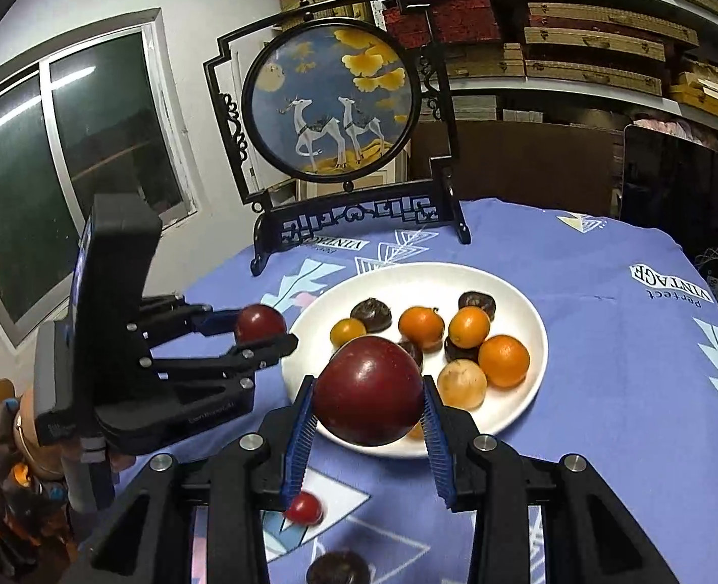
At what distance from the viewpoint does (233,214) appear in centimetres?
143.0

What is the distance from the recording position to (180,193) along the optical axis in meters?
1.284

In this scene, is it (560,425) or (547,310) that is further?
(547,310)

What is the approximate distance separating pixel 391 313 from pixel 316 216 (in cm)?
30.4

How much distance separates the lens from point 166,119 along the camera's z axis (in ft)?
3.509

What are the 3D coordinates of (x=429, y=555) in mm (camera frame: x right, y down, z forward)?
(45, 174, 147)

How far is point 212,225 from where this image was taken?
136.5 cm

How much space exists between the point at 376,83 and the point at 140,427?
53.1 centimetres

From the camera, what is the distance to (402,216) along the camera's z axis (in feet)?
1.833

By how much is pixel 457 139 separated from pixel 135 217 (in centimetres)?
50.7

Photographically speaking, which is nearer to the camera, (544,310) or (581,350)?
(581,350)

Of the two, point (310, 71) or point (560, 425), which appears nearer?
point (560, 425)

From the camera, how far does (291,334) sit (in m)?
0.211

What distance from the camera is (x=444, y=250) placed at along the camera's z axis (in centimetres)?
48.3

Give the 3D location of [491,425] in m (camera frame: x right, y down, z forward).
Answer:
(0.095, 0.096, 0.195)

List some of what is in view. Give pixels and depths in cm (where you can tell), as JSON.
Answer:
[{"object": "window", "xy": [64, 163]}, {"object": "cherry tomato", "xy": [303, 508], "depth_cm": 17.6}, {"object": "loose water chestnut", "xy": [338, 574]}]

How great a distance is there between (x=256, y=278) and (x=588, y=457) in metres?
0.543

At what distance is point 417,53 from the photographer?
39.5 centimetres
